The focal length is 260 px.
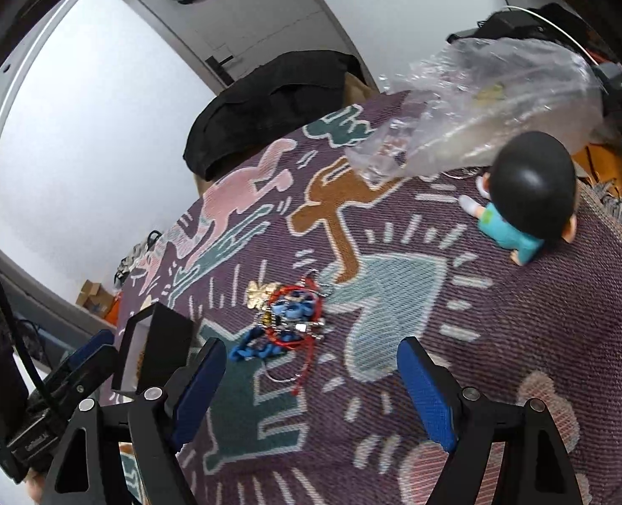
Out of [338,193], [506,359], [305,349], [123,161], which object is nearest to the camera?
[506,359]

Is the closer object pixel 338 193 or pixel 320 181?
pixel 338 193

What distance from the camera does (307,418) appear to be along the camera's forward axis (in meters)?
0.157

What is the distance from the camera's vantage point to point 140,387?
195 millimetres

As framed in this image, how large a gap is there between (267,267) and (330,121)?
270mm

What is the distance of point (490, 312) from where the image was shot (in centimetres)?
13.4

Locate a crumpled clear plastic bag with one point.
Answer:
(487, 94)

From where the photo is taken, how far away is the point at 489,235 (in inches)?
6.26

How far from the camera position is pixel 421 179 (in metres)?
0.237

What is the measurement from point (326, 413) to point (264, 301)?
0.416 ft

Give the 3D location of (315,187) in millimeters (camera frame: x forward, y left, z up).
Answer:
(324, -6, 83)

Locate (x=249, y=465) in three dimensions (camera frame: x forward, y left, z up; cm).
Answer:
(14.9, 4.9, -16.7)

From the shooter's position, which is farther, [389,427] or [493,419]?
[389,427]

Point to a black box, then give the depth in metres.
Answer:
(167,335), 0.257 metres

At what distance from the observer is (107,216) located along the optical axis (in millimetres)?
1548

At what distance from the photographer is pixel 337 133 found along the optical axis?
37.8cm

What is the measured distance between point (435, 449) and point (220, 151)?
652mm

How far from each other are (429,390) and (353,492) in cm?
11.0

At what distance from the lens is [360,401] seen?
0.485 ft
